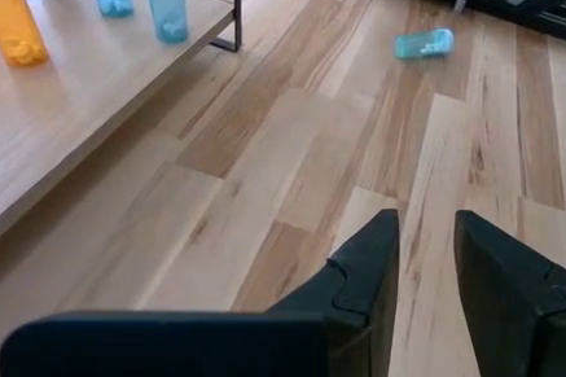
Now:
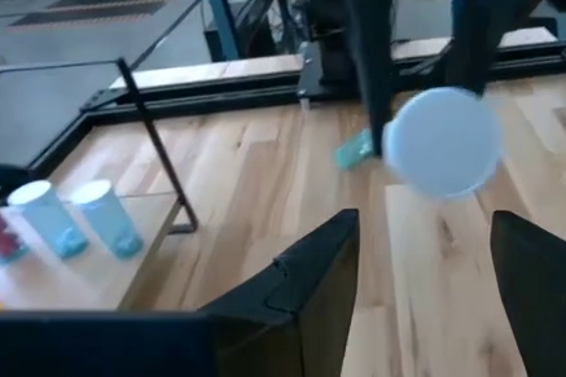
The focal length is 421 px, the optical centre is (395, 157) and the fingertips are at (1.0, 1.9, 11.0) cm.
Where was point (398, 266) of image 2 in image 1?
[423, 169]
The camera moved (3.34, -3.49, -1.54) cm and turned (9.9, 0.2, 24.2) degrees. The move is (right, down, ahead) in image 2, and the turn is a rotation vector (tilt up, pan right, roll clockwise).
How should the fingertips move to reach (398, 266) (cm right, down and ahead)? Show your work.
In image 1: (423, 169)
Lens distortion: small
With the camera's turn undone = (423, 169) rotated by (-9.9, -0.2, -24.2) degrees = (440, 228)
Parallax in x = 440 − 398 = 42 px
Pixels from centre = 440 − 395 = 45 px
Depth = (focal length × move right − pixels from centre × move ahead) / parallax = (421 × 3.34 − 45 × (-1.54)) / 42 = (1406.14 − (-69.3)) / 42 = 1475.44 / 42 = 35.1 cm
Right of the camera = (x − centre x) × depth / focal length = (398 − 395) × 35.1 / 421 = 0.3 cm
Down from the camera = (y − centre y) × depth / focal length = (266 − 157) × 35.1 / 421 = 9.1 cm
From the fingertips = (right, down, depth) − fingertips = (0.3, 9.1, 35.1) − (1.0, 1.9, 11.0) = (-0.7, 7.2, 24.1) cm
Would closing now pinch that exact spot? no
